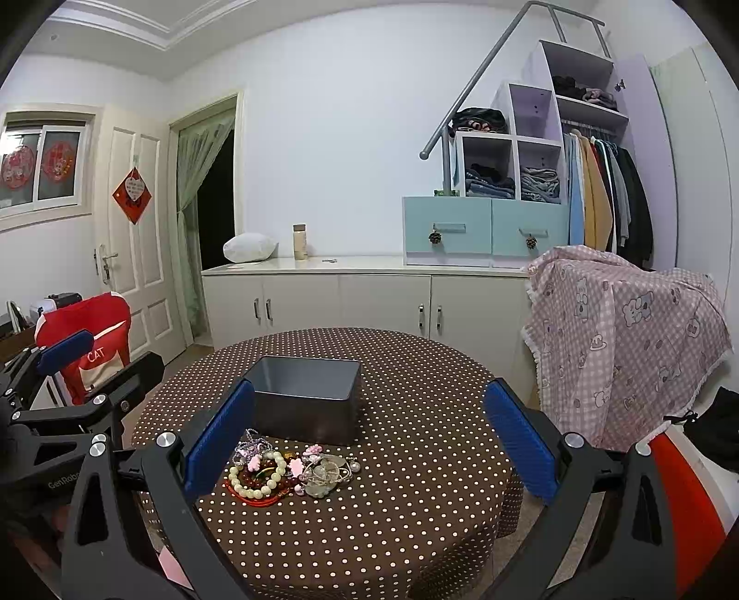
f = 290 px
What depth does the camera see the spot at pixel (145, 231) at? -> 157.5 centimetres.
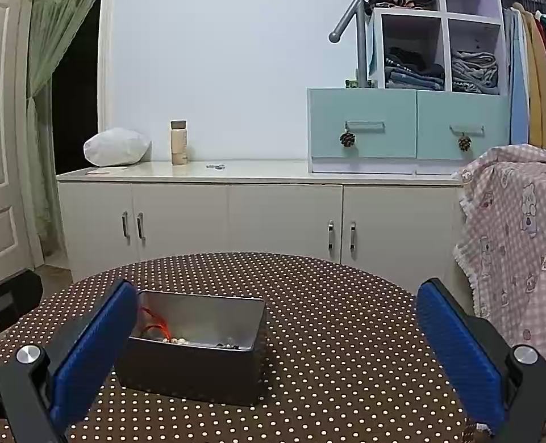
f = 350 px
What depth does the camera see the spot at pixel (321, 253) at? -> 114.4 centimetres.
